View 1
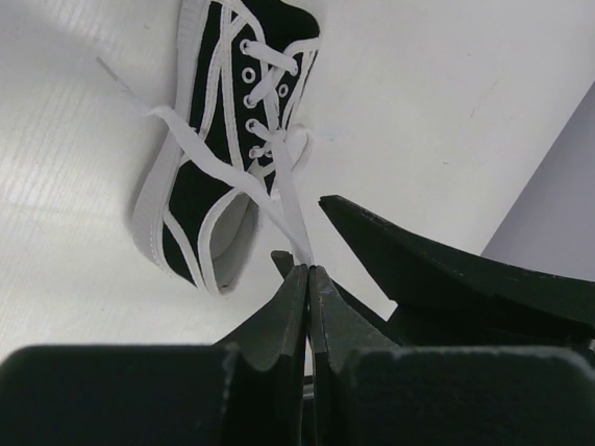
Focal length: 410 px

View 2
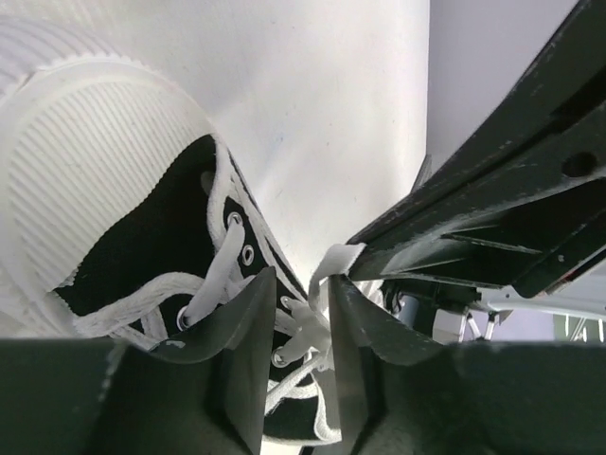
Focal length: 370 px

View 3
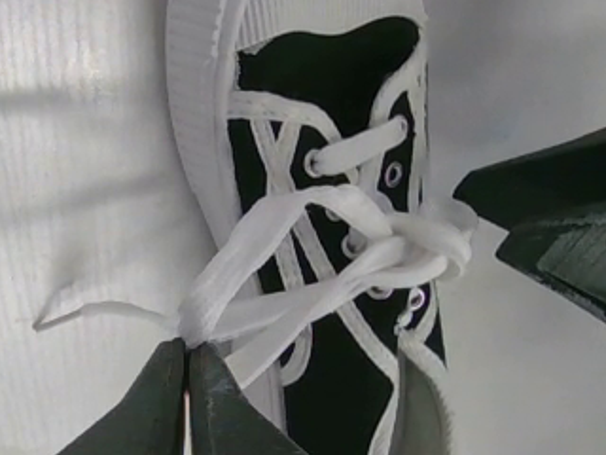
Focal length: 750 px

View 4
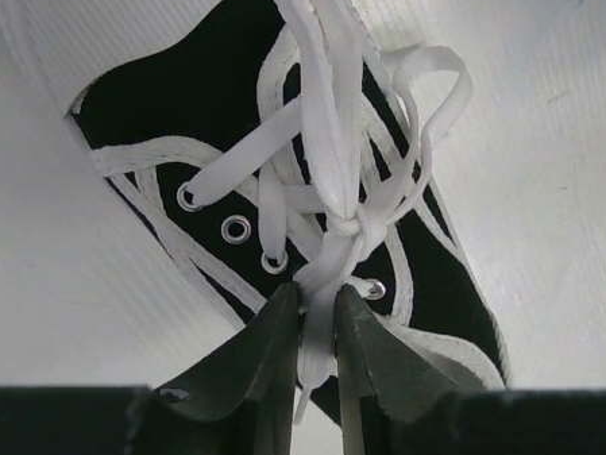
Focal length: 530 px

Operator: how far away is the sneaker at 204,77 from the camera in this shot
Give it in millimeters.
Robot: 149 mm
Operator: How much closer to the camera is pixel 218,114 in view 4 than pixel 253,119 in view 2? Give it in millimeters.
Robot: 70 mm
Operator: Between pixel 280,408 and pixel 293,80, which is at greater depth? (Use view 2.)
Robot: pixel 293,80
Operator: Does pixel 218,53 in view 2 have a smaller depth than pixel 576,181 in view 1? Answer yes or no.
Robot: yes
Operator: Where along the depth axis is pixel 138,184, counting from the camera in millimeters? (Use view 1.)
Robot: 294 mm
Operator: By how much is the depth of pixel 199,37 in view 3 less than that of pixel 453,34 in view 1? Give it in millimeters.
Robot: 177 mm
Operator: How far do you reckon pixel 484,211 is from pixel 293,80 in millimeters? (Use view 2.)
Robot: 176 mm
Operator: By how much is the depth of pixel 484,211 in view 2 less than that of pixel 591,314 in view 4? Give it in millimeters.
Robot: 150 mm
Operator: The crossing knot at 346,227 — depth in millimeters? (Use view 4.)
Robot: 146 mm
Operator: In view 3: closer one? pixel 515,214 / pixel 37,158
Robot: pixel 37,158
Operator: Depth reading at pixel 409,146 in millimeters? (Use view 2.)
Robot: 605 mm
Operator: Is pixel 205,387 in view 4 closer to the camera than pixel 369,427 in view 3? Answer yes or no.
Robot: yes
